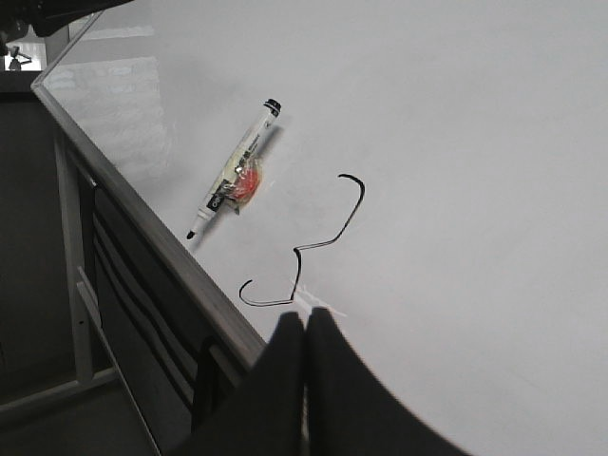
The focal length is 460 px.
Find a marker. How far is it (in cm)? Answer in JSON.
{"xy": [224, 182], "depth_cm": 38.9}
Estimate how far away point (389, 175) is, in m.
0.339
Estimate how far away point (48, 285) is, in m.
1.070
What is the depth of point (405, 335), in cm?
27.9
